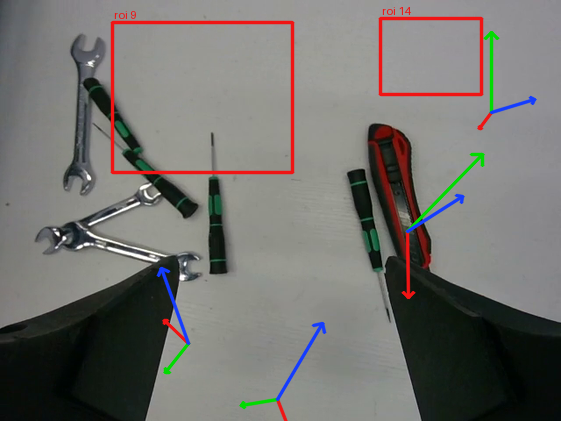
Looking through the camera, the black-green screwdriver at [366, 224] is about thirty-two centimetres away.
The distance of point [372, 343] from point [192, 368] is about eighteen centimetres.
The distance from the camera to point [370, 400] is thirty-two centimetres.
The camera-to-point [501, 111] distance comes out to thirty-three centimetres.
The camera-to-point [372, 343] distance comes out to thirty-two centimetres.
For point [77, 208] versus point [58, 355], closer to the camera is point [58, 355].
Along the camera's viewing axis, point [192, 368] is thirty-four centimetres out.
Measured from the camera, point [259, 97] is thirty-six centimetres away.
